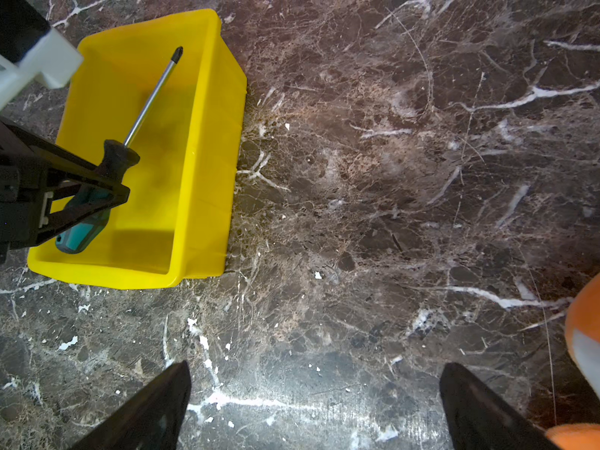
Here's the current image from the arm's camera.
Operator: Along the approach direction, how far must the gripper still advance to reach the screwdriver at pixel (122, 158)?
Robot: Roughly 164mm.
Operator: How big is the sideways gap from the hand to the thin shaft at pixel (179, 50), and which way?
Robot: 127mm to the left.
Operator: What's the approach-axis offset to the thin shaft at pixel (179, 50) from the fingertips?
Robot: Roughly 232mm.
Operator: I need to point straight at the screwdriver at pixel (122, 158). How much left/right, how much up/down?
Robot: 164mm to the left, then 40mm up.
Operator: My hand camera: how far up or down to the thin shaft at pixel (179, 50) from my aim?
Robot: 122mm up.
